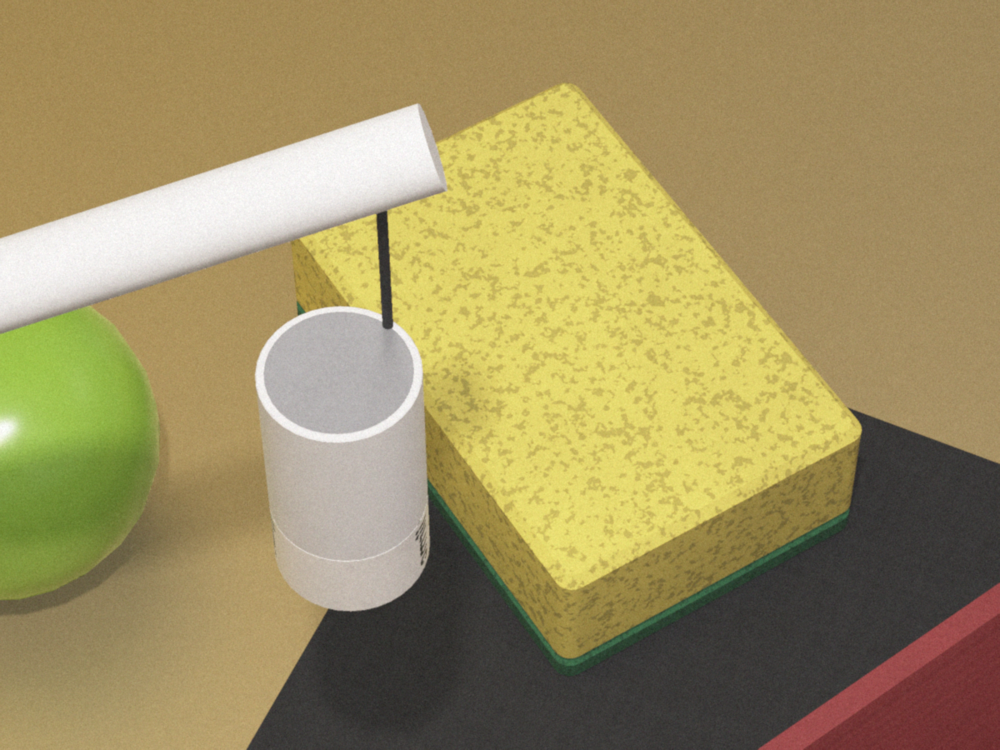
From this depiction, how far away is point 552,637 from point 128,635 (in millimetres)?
88

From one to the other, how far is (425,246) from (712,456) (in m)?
0.079

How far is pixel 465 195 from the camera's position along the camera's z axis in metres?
0.688

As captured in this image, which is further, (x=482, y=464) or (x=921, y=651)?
(x=482, y=464)

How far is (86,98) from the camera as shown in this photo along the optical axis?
0.752 meters

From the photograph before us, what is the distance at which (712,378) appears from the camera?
66.0 centimetres

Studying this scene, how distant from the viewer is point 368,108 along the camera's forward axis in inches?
29.51

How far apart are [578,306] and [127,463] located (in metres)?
0.099

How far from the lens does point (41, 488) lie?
0.631 metres

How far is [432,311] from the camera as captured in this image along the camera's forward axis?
67.0cm

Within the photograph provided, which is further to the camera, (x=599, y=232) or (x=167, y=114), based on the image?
(x=167, y=114)

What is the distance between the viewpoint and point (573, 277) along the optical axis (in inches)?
26.57

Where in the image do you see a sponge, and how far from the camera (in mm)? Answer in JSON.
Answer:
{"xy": [592, 382], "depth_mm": 659}

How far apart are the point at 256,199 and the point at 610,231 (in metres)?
0.219

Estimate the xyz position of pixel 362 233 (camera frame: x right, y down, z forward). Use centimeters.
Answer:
(-2.9, -3.0, 68.2)

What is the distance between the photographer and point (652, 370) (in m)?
0.661

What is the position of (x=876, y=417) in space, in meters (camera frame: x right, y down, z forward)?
(0.081, 0.009, 0.698)

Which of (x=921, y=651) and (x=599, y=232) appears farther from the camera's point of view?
(x=599, y=232)
